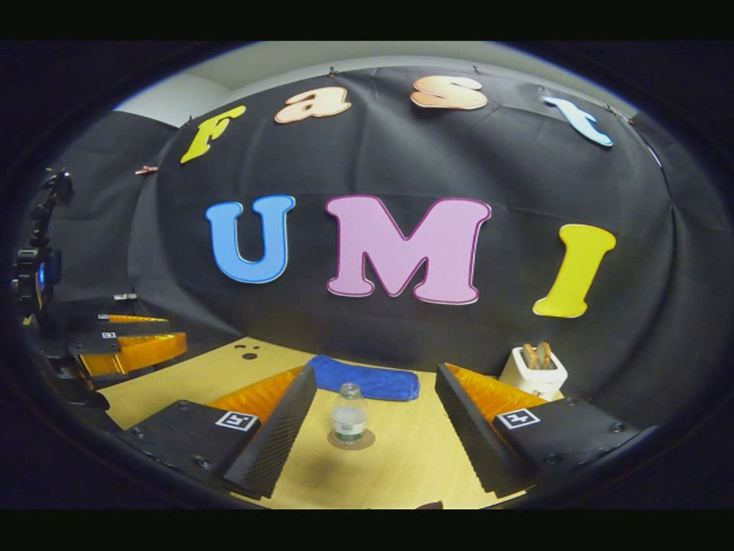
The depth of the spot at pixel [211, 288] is 692 mm.
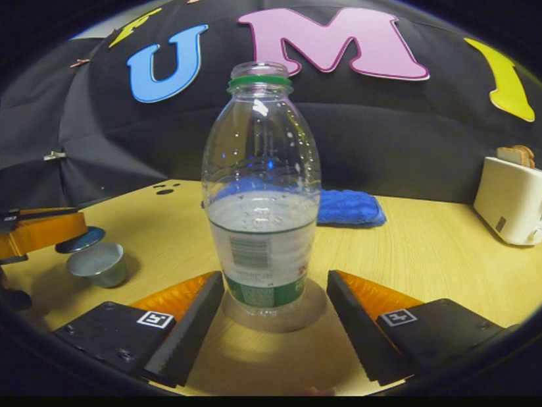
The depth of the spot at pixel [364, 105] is 367 mm.
